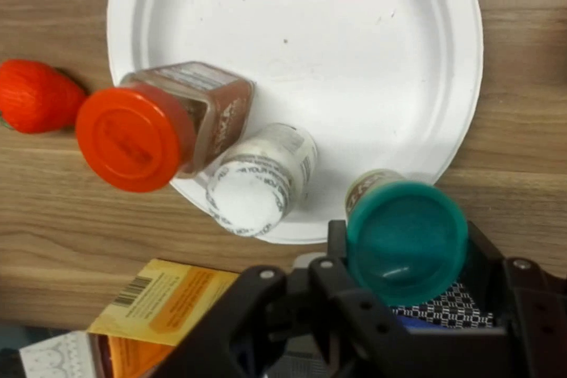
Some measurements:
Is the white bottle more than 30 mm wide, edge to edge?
yep
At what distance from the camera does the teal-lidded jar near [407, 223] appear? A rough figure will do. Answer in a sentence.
The teal-lidded jar near [407, 223] appears at a camera distance of 157 mm.
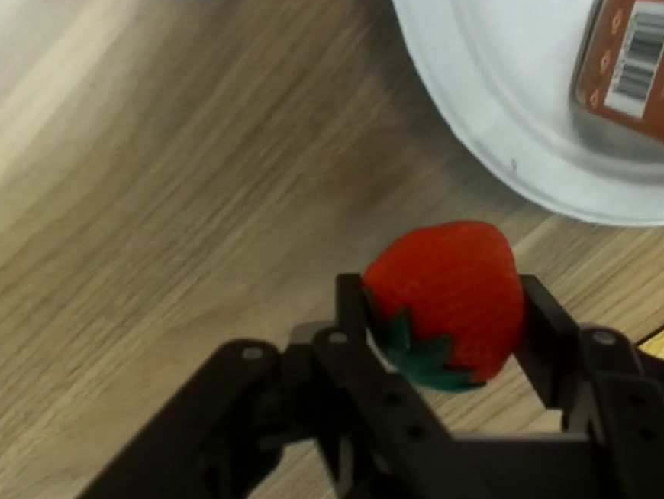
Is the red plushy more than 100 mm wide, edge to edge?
nope
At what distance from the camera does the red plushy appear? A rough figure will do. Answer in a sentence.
The red plushy appears at a camera distance of 140 mm.
